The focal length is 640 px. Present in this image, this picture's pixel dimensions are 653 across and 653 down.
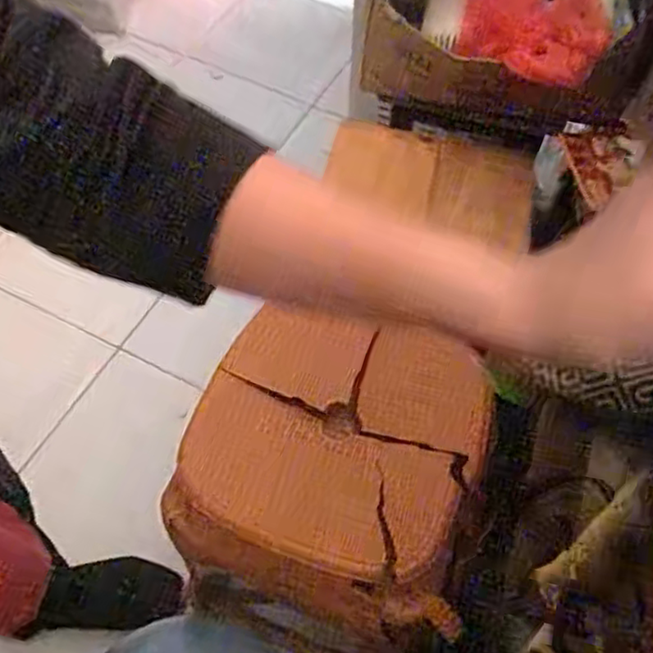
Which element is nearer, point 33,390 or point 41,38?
point 41,38

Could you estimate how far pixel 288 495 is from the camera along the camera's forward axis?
2.145 feet

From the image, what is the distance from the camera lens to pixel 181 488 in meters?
0.64

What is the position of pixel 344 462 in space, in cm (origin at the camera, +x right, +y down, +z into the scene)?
(2.0, 13.9, 66.4)

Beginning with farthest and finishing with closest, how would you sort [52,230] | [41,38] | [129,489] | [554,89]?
[129,489] → [554,89] → [52,230] → [41,38]

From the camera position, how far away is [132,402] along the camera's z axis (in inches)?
50.59

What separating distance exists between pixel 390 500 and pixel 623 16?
629 mm

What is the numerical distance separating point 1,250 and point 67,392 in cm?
32.3

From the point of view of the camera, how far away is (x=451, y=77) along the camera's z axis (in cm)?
90.6

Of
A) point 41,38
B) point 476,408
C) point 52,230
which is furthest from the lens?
point 476,408

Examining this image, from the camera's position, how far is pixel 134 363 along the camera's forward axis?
1.30 meters

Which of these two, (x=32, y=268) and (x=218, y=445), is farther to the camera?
(x=32, y=268)

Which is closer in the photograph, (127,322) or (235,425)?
(235,425)

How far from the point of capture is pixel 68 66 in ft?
0.89

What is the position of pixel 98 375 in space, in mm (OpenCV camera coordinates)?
(-449, 96, 1301)

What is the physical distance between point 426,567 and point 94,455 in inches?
33.12

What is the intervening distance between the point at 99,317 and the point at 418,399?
87.5cm

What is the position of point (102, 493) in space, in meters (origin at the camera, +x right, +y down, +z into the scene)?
(-0.417, 0.311, 1.240)

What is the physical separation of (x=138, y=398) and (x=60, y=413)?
15.1cm

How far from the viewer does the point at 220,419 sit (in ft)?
2.23

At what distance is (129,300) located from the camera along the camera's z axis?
4.313 ft

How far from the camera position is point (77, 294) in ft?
4.36

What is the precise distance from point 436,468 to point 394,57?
589 mm
